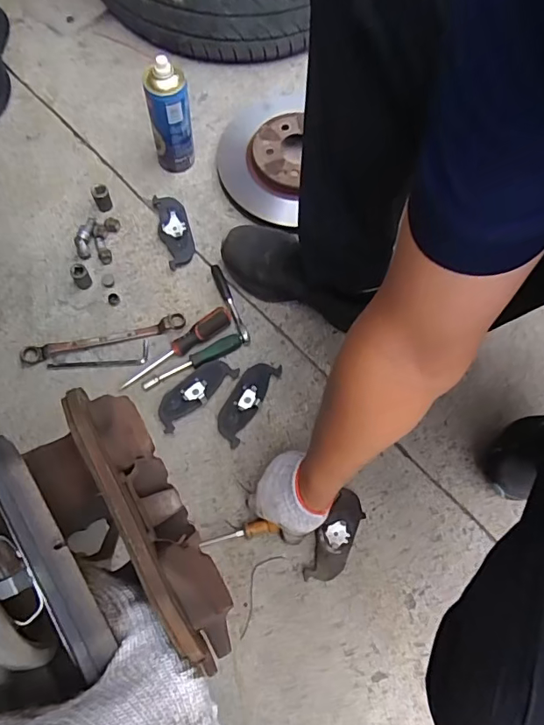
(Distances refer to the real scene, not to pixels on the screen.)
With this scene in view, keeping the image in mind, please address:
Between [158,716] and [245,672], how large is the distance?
0.54 metres

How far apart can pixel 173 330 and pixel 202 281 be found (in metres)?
0.11

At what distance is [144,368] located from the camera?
29.41 inches

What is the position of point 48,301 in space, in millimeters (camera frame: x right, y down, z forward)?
(-361, -96, 787)

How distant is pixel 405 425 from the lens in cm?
44.2

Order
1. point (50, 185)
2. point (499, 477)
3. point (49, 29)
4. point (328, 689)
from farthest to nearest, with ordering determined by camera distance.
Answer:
point (49, 29)
point (50, 185)
point (499, 477)
point (328, 689)

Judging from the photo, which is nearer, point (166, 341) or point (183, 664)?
point (183, 664)

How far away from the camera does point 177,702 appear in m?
0.17

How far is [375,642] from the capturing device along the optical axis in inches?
25.40

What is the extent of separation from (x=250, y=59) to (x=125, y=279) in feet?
1.60

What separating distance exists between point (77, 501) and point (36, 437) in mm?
550

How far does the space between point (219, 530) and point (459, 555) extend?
1.115 ft

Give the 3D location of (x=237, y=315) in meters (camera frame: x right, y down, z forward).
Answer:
(-0.055, -0.072, 0.788)

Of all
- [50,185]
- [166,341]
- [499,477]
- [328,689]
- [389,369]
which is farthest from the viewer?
[50,185]

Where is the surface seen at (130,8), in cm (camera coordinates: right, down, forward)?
(-25.5, -63.1, 92.4)

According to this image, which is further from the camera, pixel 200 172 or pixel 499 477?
pixel 200 172

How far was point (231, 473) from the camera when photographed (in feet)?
2.33

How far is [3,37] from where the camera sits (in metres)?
0.95

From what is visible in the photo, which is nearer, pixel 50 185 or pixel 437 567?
pixel 437 567

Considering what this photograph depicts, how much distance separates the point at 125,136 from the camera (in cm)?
90.5

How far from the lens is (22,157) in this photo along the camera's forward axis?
88.8 cm

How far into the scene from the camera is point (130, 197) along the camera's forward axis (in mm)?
865

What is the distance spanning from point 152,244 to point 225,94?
1.109ft
